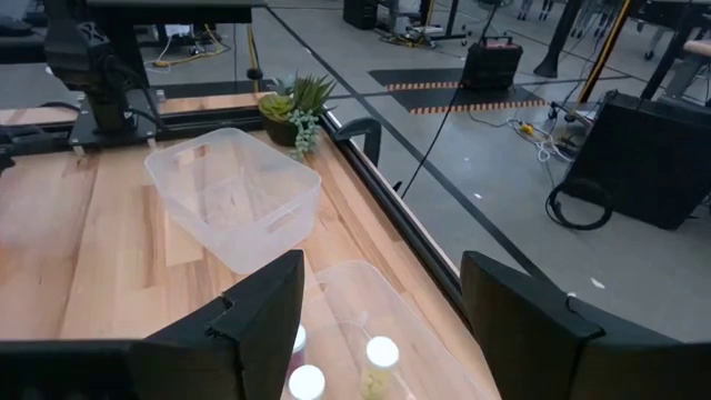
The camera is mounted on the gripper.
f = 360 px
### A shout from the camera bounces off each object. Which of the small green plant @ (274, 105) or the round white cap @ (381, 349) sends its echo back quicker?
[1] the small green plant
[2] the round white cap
2

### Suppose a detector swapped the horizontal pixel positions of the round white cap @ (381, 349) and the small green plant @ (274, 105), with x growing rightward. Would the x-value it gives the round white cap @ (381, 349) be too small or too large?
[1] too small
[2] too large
1

